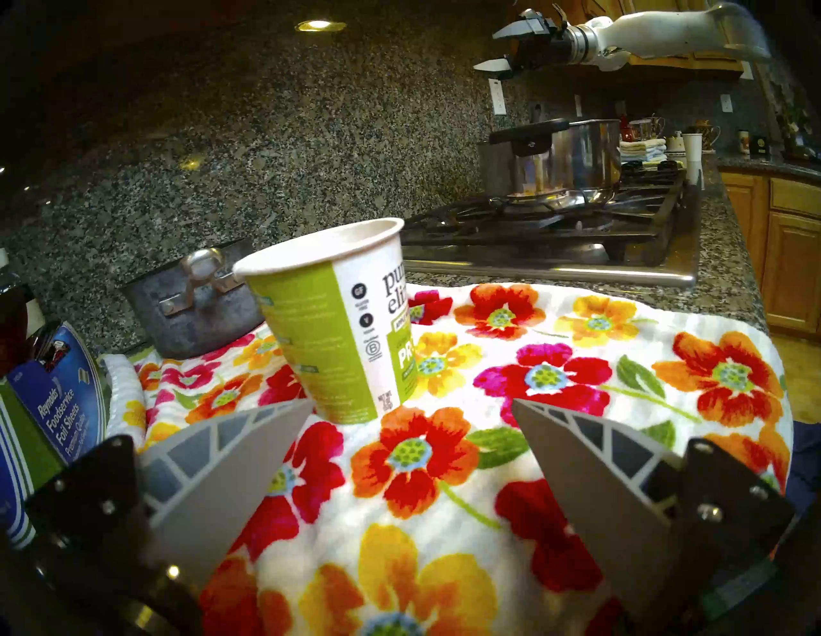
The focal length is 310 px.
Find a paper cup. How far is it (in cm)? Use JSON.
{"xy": [329, 288], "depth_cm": 12.7}
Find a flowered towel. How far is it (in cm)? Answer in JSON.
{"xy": [420, 520], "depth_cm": 10.8}
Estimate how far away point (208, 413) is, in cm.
20.3
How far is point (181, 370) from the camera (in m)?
0.28
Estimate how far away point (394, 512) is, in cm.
11.3
